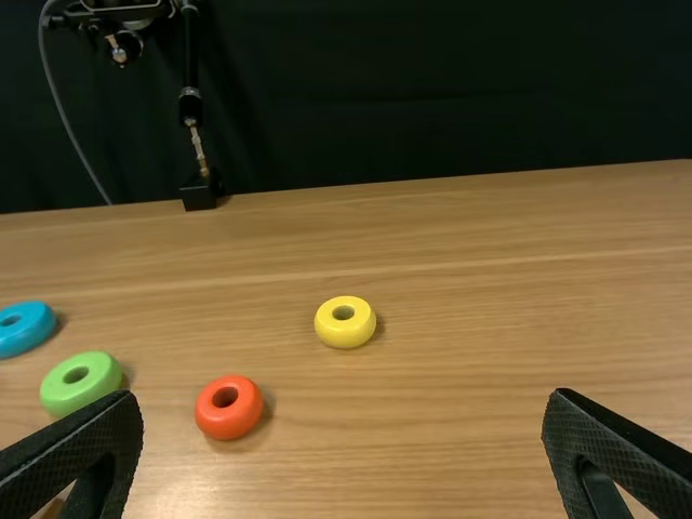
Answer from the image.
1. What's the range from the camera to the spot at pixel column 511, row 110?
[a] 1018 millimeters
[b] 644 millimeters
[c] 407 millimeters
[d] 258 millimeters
b
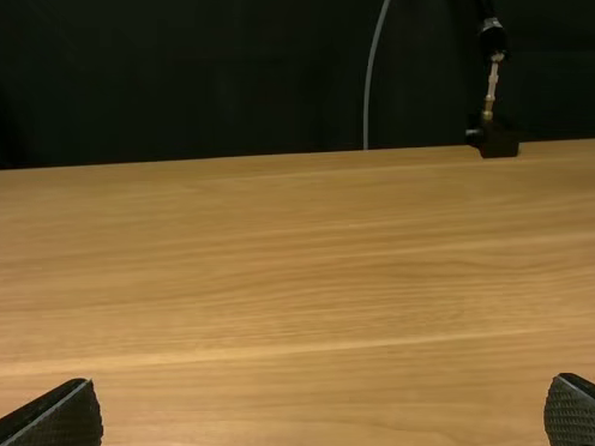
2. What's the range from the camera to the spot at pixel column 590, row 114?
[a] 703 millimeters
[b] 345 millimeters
a
